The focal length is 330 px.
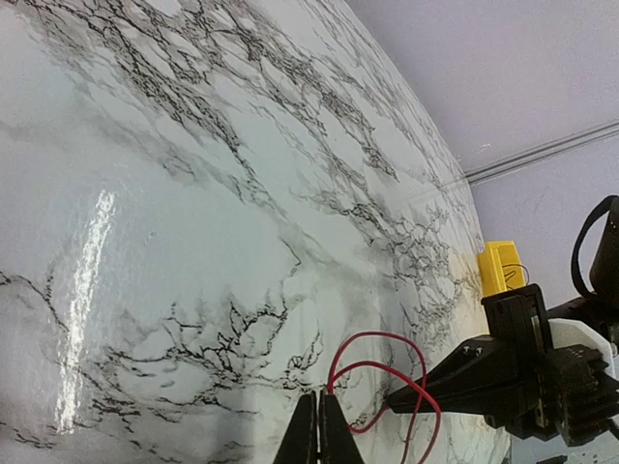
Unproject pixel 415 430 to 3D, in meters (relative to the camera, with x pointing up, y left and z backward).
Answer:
(-0.141, -0.073, -0.204)

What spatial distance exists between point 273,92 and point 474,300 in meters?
0.440

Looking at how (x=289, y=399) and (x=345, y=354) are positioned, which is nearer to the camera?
(x=289, y=399)

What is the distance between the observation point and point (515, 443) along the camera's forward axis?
0.585m

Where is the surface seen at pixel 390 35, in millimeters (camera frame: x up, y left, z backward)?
(362, -132, -494)

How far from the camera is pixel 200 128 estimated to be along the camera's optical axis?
12.9 cm

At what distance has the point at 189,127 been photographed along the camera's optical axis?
0.124 meters

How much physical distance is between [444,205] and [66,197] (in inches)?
18.37

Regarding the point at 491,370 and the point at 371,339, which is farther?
the point at 371,339

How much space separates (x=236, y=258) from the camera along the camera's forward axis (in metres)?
0.126

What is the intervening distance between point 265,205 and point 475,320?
1.367ft

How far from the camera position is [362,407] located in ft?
0.531

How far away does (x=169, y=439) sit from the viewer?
0.081 metres

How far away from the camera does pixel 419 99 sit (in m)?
0.633

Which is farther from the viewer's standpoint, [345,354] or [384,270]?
[384,270]

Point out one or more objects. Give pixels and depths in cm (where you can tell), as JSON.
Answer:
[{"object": "red cable", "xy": [372, 363]}, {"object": "marble table", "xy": [193, 193], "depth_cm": 11.8}]

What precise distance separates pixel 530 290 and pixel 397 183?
0.573 ft

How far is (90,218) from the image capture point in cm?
8.3
